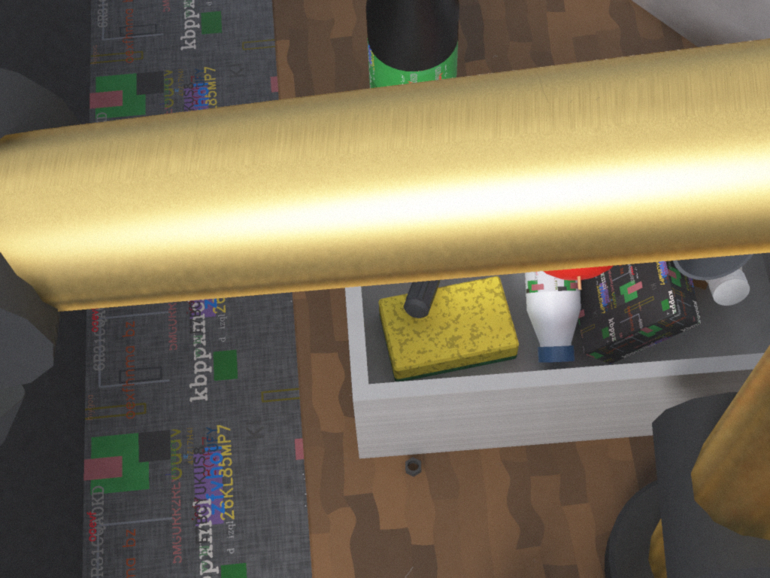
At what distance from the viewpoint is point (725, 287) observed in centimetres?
104.7

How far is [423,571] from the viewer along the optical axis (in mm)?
1018

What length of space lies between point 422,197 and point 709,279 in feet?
1.885

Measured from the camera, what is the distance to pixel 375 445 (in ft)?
3.417

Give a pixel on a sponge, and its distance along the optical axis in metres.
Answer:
[450, 330], 1.085 metres

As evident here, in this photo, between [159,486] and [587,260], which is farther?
[159,486]

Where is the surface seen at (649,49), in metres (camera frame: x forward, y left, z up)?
(1.256, -0.257, 0.232)

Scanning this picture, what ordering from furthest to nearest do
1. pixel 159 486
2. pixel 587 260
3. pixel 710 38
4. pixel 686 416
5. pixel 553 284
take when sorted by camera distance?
pixel 159 486 > pixel 710 38 > pixel 553 284 > pixel 686 416 > pixel 587 260

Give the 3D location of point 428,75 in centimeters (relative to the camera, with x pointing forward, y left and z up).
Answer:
(107.1, -3.6, 17.6)

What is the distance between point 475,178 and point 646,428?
60.6 centimetres

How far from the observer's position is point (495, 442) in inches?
41.51

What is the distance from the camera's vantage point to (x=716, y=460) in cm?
78.5

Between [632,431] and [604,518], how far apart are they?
0.248 feet

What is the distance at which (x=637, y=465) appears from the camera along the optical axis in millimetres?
1056

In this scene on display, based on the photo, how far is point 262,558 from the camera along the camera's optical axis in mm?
1719

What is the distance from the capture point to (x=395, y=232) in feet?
1.677

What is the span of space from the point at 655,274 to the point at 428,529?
0.898 ft

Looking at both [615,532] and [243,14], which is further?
[243,14]
